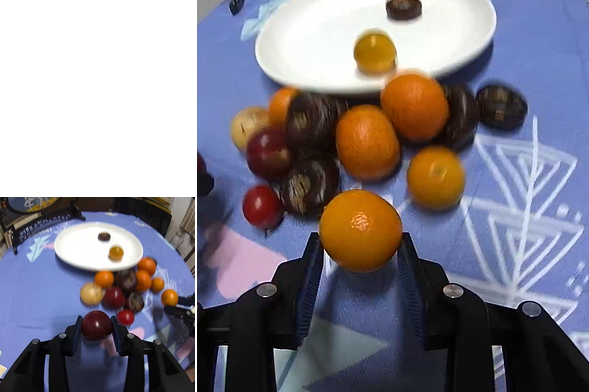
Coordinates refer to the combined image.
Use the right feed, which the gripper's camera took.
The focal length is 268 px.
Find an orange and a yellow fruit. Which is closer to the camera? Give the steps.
Orange: at (360, 230), depth ≈ 10.4 cm
Yellow fruit: at (375, 52), depth ≈ 19.6 cm
Compare the depths: 10.4 < 19.6
Answer: orange
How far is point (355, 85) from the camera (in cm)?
18.1
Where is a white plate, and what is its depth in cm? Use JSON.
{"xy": [316, 33], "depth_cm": 27.6}
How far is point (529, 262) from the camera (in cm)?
13.1
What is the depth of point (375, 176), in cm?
16.2
